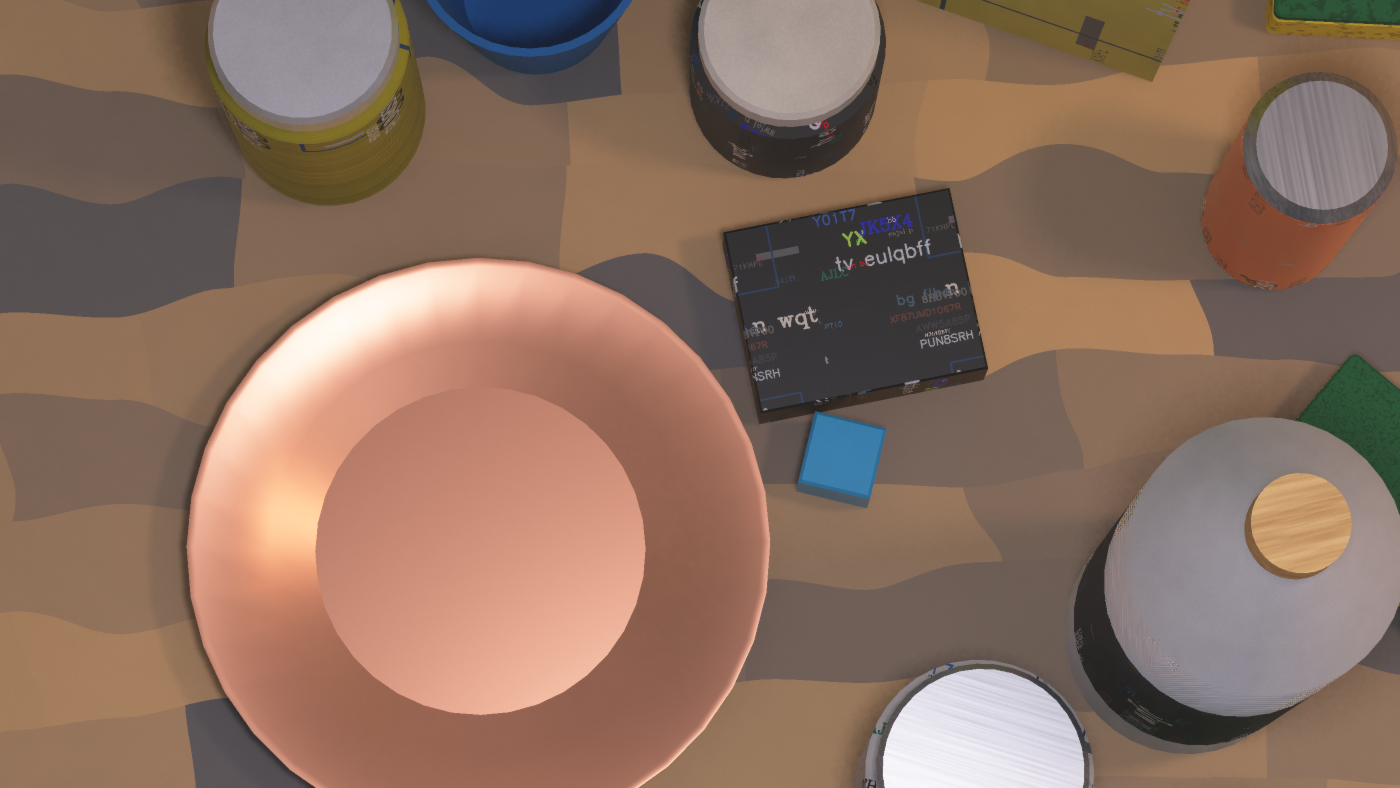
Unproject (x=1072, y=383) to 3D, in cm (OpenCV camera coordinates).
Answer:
(13.7, -0.4, 168.1)

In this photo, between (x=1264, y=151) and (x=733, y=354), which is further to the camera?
(x=733, y=354)

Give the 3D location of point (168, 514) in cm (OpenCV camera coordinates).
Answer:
(-19.4, 4.4, 167.1)

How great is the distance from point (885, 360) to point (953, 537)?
0.235ft

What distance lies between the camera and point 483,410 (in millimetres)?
1674

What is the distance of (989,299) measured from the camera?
1.686 m

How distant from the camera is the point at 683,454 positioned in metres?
1.664

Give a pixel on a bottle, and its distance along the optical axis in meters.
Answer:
(1234, 586), 1.393 meters

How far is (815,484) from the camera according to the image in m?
1.648

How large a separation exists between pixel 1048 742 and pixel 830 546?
0.174 meters

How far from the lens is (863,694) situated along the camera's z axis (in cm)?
166.3

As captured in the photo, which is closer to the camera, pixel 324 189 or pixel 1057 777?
pixel 1057 777

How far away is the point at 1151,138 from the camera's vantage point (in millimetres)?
1696

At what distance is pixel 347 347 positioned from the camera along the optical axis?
166.7 cm

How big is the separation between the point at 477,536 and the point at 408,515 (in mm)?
26

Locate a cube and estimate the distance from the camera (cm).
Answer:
(841, 459), 164.9 cm

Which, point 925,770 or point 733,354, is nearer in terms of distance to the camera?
point 925,770

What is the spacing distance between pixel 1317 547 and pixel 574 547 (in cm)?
38.4

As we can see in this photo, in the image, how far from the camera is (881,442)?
1.651 m
